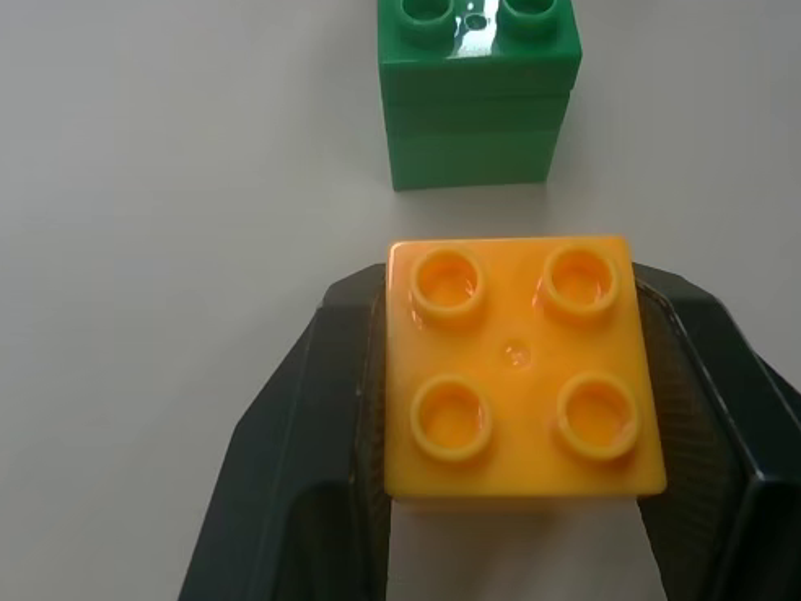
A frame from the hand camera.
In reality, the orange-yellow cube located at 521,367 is 3.2 centimeters wide.
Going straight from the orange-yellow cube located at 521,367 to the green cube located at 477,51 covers 4.7 centimeters.
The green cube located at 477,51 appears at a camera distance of 9.6 centimeters.
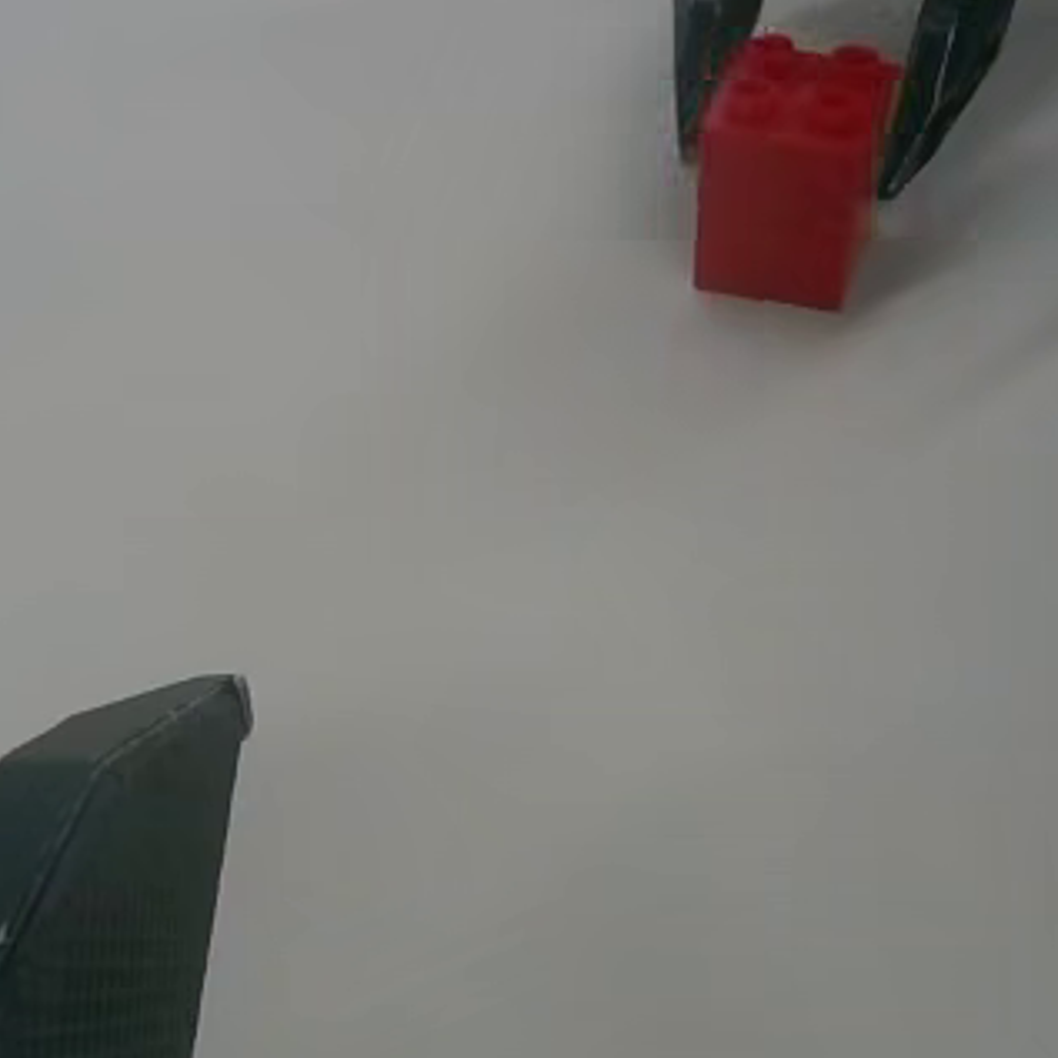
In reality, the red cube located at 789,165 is 3.3 centimeters wide.
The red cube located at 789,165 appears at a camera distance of 23.6 centimeters.
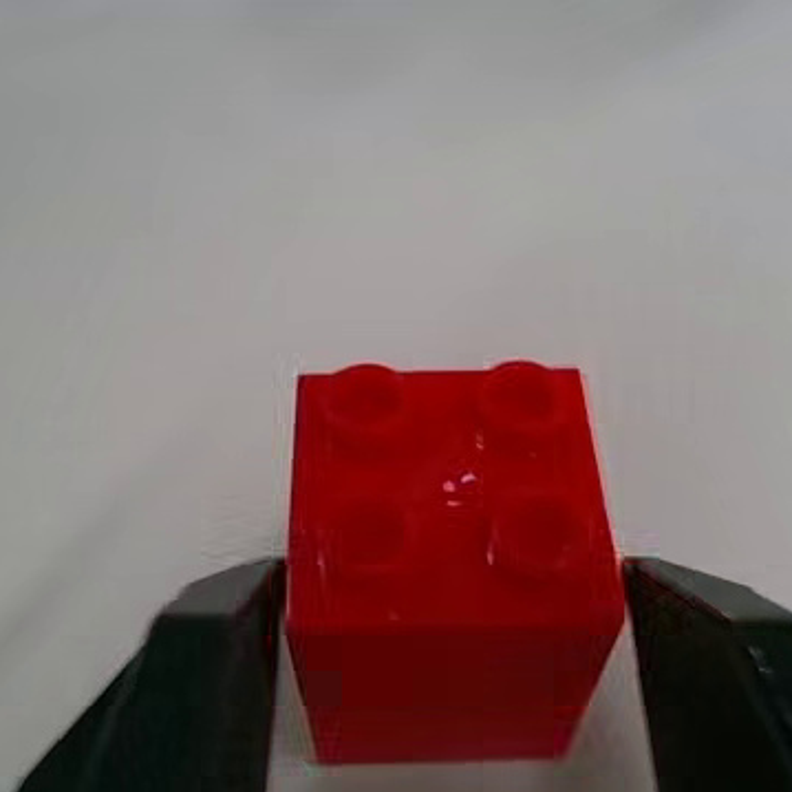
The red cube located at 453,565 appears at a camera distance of 8.7 centimeters.
